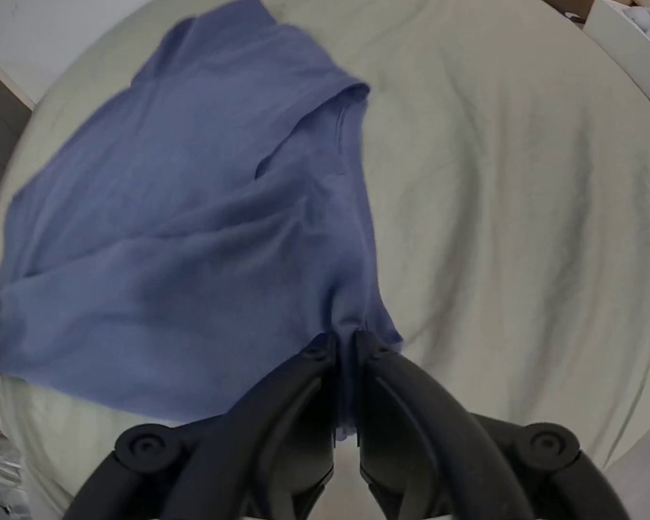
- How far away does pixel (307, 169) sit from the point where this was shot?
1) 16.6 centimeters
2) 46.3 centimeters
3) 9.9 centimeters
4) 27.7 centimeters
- 1
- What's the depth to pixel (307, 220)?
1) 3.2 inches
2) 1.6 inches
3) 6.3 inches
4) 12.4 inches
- 3
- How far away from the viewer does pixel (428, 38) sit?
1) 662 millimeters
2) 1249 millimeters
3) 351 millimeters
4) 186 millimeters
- 4
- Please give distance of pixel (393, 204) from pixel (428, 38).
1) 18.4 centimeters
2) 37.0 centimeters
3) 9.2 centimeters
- 1
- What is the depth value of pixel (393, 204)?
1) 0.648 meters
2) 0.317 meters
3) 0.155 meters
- 3
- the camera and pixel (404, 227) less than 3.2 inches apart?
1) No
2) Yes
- 1
